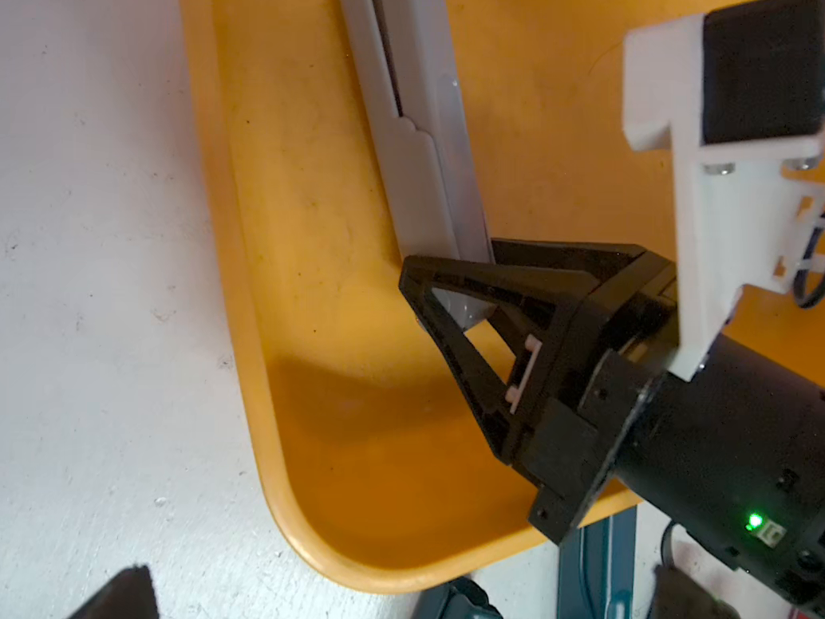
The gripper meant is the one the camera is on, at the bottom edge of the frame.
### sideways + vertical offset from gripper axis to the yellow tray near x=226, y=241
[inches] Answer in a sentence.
It's 1.8 inches to the left and 1.4 inches up in the gripper's frame.

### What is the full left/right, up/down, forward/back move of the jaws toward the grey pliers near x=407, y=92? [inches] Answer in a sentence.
The move is 0.2 inches to the right, 2.4 inches up and 6.1 inches forward.

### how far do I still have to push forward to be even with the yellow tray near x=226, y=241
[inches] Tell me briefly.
Looks like 2.8 inches.

